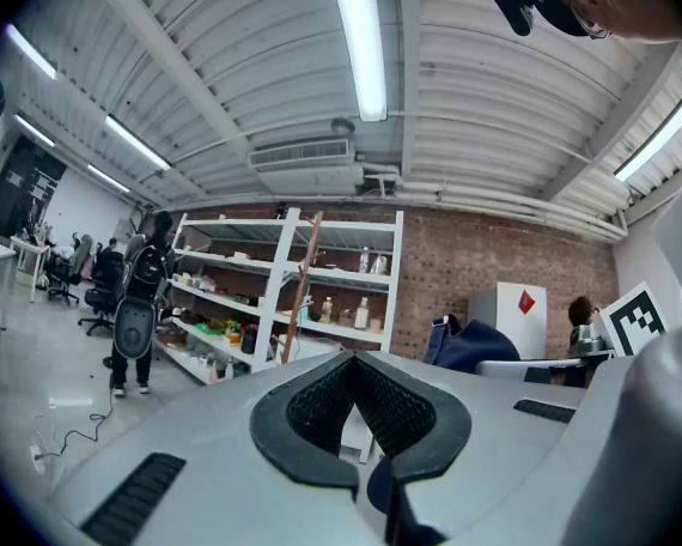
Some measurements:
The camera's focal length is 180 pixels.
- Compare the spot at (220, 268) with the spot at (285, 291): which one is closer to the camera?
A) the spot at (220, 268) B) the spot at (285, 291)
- B
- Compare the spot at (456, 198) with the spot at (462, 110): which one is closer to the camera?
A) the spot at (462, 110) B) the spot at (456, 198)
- A
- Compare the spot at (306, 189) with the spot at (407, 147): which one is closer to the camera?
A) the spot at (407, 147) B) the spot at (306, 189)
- A
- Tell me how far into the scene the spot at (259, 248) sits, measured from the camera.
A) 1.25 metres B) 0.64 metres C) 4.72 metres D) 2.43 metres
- D
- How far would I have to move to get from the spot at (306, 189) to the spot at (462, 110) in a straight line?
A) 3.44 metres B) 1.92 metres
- B
